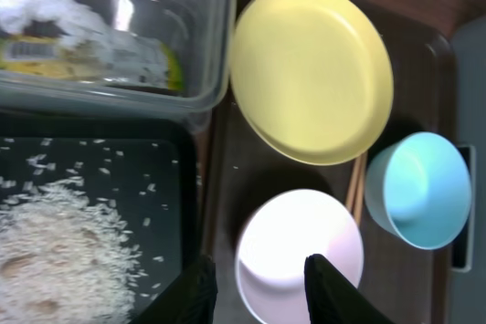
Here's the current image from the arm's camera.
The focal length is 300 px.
> Does the yellow plate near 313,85 appear on the left or right relative to the tool tip?
right
> how far from the light blue bowl near 418,182 are the gripper tips right now
[meters] Roughly is fine. Leave out the unit.
0.32
> Which way to the white bowl near 301,226 from the tool tip, left or right?
right
> How far forward along the tool axis does the yellow plate sit relative to the gripper's fingertips? [meters] Roughly is fine. Leave out the unit.
0.25
> How much further along its pointing direction must the tool tip go to reach the level of the white bowl near 301,226? [meters] Roughly is fine. Leave out the unit.
0.17
